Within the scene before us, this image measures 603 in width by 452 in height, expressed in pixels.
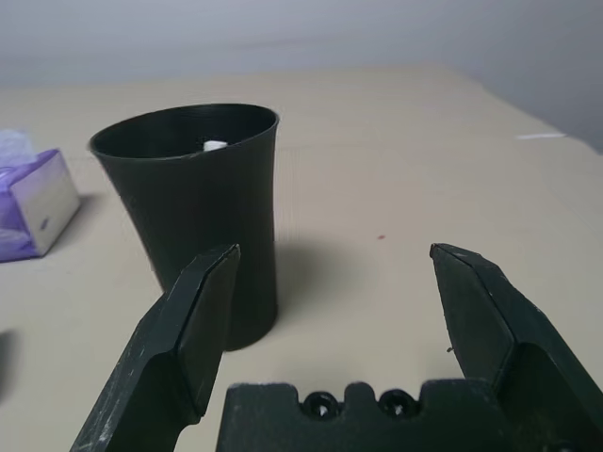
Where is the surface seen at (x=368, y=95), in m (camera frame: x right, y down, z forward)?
(0.134, -0.240, 0.688)

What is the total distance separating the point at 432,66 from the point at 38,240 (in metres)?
0.928

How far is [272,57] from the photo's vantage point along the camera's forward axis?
1.064m

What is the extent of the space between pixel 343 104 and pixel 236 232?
52.7 cm

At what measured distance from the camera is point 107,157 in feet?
0.455

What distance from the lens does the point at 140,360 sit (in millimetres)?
74

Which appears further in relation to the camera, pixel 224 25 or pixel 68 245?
pixel 224 25

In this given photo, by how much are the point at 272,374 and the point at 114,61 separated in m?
1.211

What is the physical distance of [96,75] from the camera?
1141 millimetres

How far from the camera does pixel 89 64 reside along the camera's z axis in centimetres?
112.0

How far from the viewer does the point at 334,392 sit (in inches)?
6.92

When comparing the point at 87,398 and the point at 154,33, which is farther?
the point at 154,33

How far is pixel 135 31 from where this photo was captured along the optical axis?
1065 mm

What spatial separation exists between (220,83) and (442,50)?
605mm

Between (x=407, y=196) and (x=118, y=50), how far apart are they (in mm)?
1100

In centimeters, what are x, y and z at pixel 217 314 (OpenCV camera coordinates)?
(-2.2, 2.5, 10.4)

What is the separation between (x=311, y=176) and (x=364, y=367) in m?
0.240

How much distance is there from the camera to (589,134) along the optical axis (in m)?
1.161

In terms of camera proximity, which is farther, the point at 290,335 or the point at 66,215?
the point at 66,215

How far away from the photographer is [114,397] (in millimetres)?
68

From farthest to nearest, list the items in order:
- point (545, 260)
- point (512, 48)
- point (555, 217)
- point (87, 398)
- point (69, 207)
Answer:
point (512, 48), point (69, 207), point (555, 217), point (545, 260), point (87, 398)

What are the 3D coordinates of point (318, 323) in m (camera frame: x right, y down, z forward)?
(0.013, 0.057, 0.215)

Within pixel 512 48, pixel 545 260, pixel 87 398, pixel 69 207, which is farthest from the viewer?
pixel 512 48
